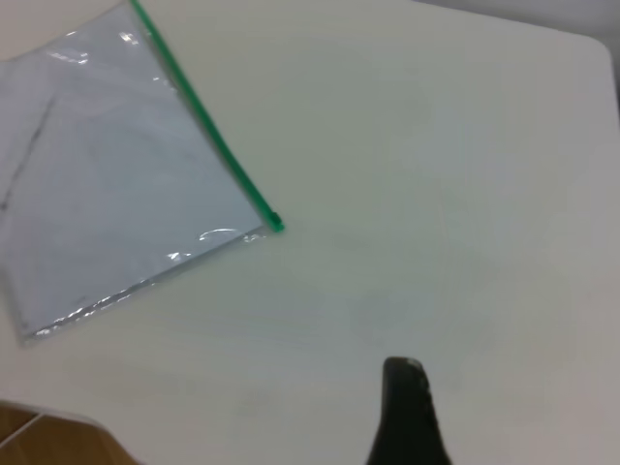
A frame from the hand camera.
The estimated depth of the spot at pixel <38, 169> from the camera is 561 mm.
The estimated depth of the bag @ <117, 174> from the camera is 564 mm.
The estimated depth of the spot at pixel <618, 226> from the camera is 582 mm.
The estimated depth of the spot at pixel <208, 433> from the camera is 445 mm.
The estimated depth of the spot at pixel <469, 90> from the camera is 666 mm.
